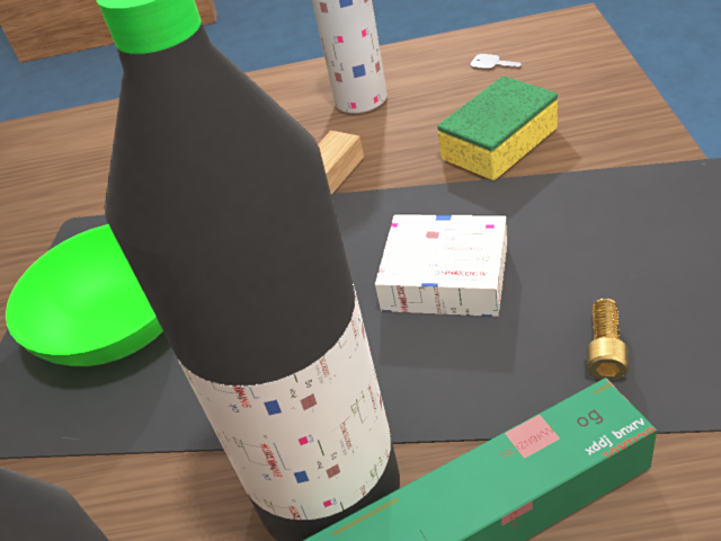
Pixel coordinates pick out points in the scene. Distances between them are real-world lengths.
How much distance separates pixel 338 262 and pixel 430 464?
0.19 metres

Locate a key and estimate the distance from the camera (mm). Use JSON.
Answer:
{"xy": [491, 62], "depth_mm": 779}

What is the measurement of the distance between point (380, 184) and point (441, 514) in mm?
341

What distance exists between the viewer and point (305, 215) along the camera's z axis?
0.950 ft

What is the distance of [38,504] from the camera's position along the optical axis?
11.74 inches

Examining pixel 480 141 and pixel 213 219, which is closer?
pixel 213 219

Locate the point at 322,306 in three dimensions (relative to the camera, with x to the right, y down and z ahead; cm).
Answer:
(-1.6, 1.5, 31.8)

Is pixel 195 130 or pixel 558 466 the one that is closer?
pixel 195 130

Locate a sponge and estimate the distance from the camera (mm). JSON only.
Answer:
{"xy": [498, 126], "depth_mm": 637}

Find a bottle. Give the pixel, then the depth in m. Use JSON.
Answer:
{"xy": [245, 271], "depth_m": 0.284}

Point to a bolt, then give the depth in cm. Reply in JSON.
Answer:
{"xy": [606, 344], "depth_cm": 47.3}

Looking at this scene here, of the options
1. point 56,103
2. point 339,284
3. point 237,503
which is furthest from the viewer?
point 56,103

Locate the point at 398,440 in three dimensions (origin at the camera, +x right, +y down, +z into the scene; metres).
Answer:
(0.023, 0.105, 0.478)

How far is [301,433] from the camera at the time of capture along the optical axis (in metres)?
0.35

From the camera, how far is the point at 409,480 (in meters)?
0.46

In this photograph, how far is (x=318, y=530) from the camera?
0.41 m

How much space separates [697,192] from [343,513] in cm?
37.7

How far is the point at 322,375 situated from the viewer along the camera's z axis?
33.8cm

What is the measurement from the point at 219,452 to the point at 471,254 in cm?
21.8

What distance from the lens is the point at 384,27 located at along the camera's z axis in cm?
237.9

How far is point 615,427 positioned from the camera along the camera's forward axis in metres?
0.41
